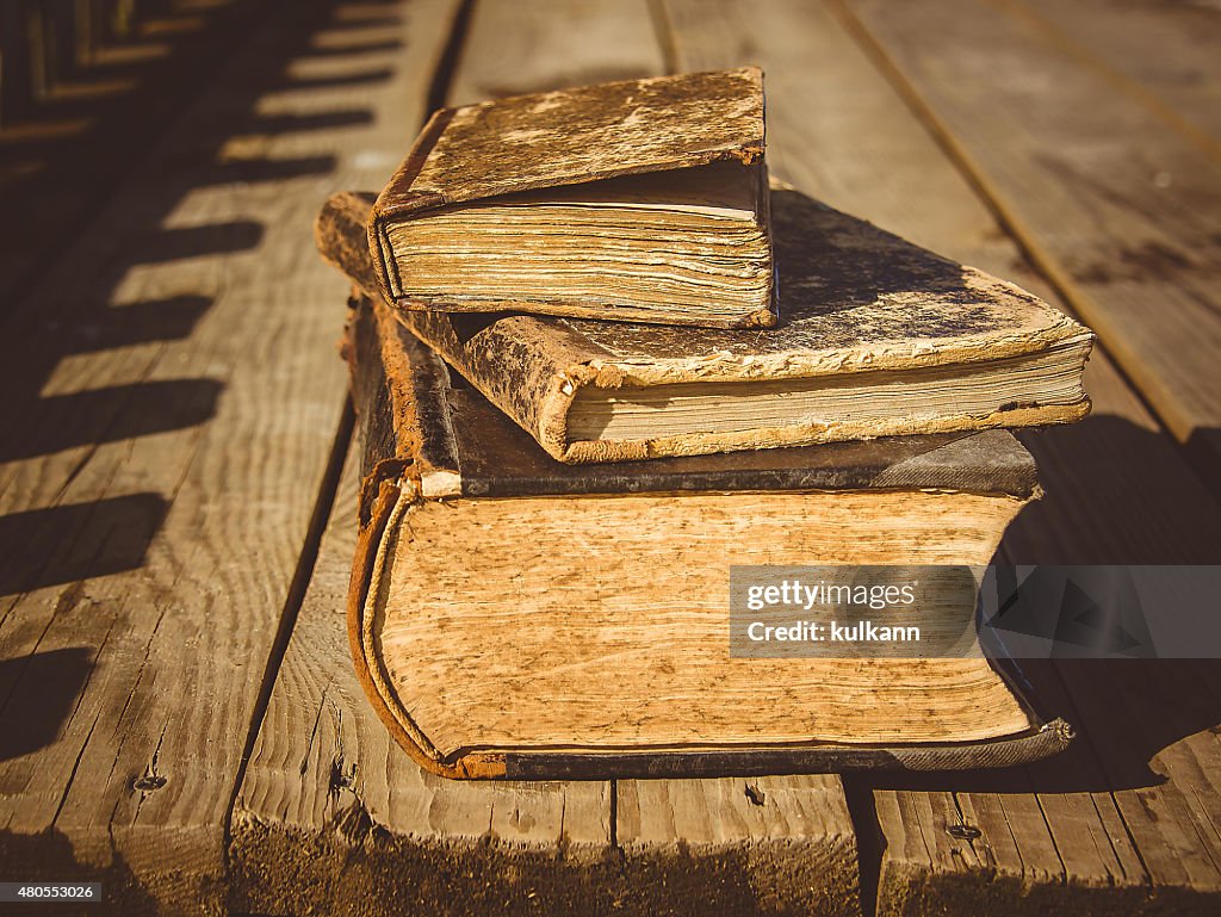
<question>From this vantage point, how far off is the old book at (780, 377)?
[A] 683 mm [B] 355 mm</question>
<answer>B</answer>
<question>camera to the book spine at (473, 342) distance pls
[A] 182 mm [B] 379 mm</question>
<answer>B</answer>
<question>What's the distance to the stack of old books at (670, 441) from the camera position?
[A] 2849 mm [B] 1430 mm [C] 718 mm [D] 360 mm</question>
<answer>D</answer>
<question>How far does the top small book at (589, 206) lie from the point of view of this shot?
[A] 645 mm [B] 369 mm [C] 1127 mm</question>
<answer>B</answer>
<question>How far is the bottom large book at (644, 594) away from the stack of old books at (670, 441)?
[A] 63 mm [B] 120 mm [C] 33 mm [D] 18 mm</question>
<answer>C</answer>
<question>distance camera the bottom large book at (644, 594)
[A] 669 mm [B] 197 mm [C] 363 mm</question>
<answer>C</answer>
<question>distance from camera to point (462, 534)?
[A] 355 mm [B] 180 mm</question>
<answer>A</answer>
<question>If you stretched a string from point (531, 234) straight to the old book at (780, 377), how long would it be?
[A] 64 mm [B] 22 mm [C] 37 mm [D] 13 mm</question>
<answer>A</answer>
